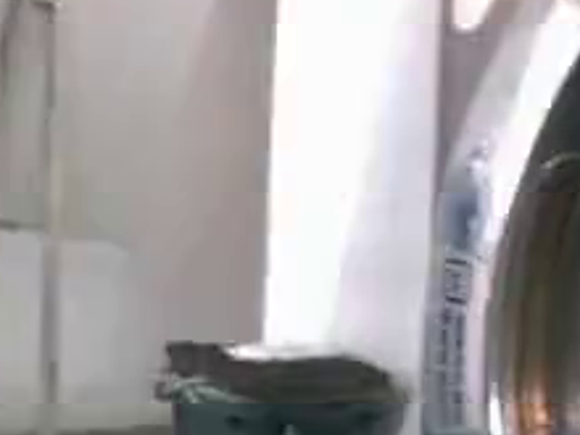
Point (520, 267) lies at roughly 44 cm from the camera.
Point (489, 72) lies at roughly 47 cm from the camera.
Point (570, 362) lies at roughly 44 cm from the camera.
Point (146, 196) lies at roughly 161 cm from the camera.
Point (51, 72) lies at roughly 147 cm from the camera.
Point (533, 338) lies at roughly 44 cm from the camera.
